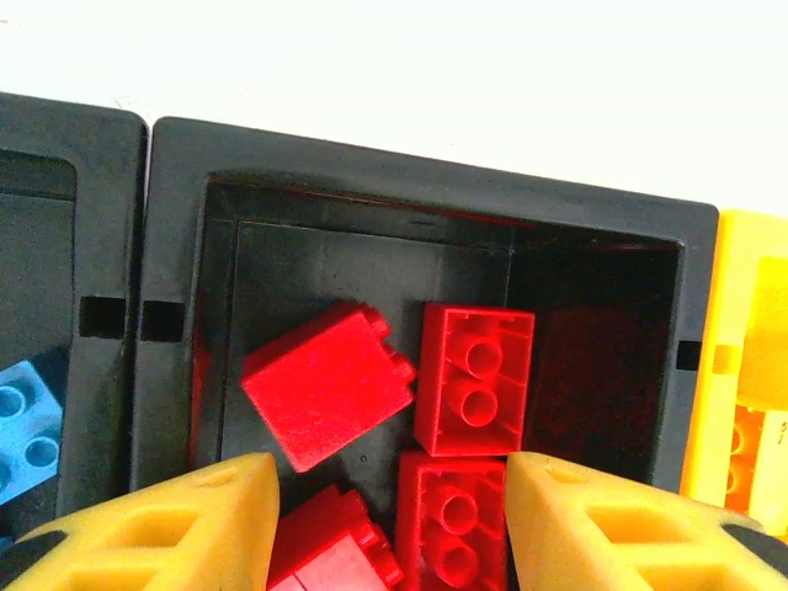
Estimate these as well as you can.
How far forward is the blue lego located at (25, 425), measured from the fingertips along where the gripper points? No need to be exact. Spell it out.
Answer:
Three centimetres.
Looking at the image, is the blue lego located at (25, 425) situated on the gripper's left or right?
Answer:
Left.
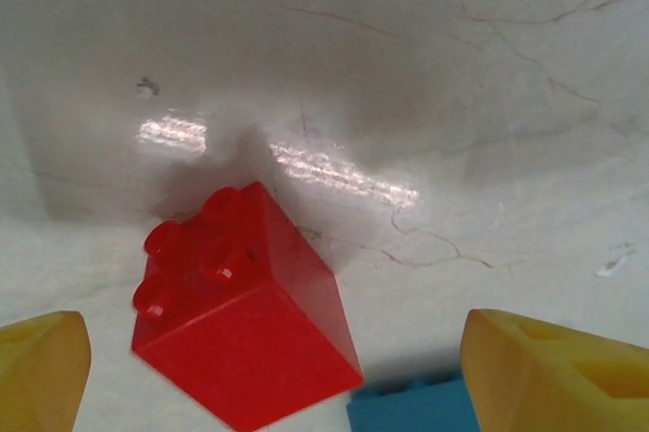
Looking at the image, is the long blue lego located at (417, 415) situated on the gripper's left or right?
Answer:
Right.
